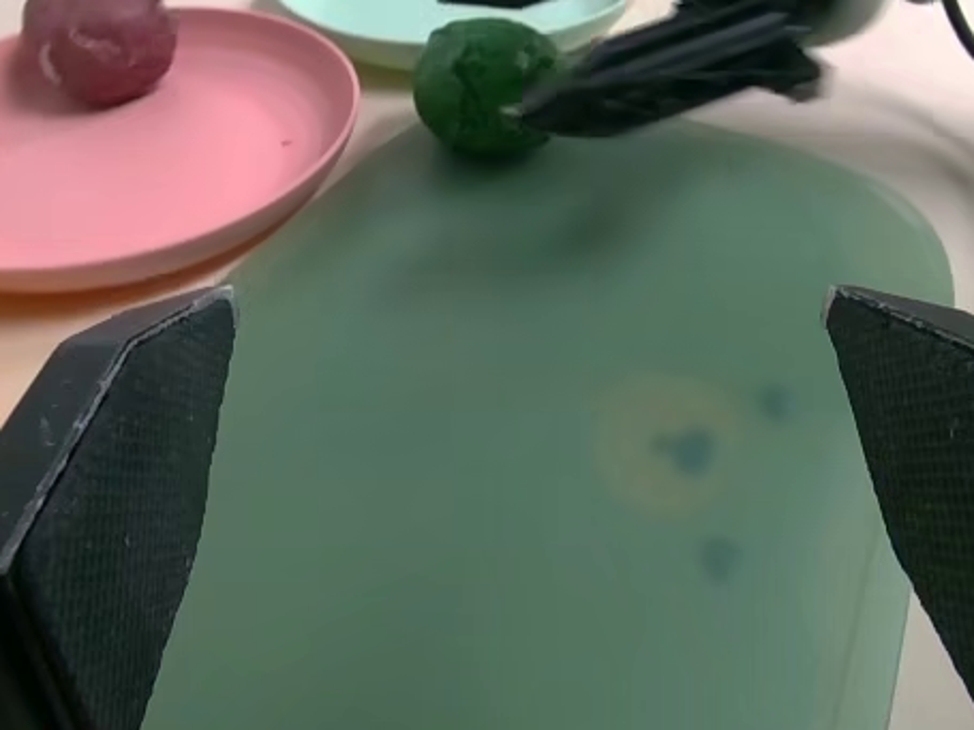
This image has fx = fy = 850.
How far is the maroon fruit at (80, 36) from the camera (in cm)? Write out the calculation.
True size ≈ 6.2 cm
Edge pixels: (22, 36), (176, 36)
Apparent size = 176 - 22 = 154 px
Depth = focal length × true size / apparent size = 850 × 6.2 / 154 = 34.2 cm
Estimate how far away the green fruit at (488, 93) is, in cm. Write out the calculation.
True size ≈ 5.1 cm
Edge pixels: (488, 20), (488, 157)
Apparent size = 157 - 20 = 137 px
Depth = focal length × true size / apparent size = 850 × 5.1 / 137 = 31.6 cm
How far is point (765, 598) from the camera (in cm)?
19.0
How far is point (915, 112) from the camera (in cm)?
35.2
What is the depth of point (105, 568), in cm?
6.7
